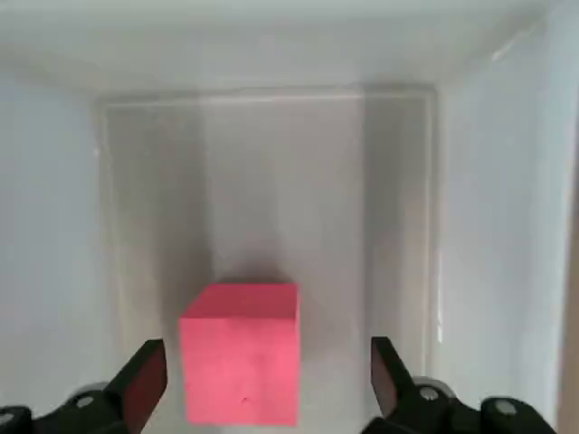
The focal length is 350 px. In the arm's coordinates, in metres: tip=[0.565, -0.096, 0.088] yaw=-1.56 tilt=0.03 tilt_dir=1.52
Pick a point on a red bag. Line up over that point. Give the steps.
Red bag: pixel (242, 351)
Spot straight below the gripper: (274, 327)
Gap right in the image: about -0.016 m
Gap up in the image: about -0.012 m
Image right, in the arm's axes = (cos(yaw), sin(yaw)) = (cos(-1.56), sin(-1.56)) = (0.011, -1.000)
Image up, in the arm's axes = (-sin(yaw), cos(yaw)) = (1.000, 0.011)
Move = gap right * image right + gap up * image up = -0.016 * (0.011, -1.000) + (-0.012) * (1.000, 0.011) = (-0.012, 0.016) m
Goal = tip + move = (0.565, -0.096) + (-0.012, 0.016) = (0.553, -0.080) m
Length of the move = sqrt((-0.012)^2 + 0.016^2) = 0.02000 m
Lined up to begin with (within 0.02 m)? 0.02000 >= 0.02, so no
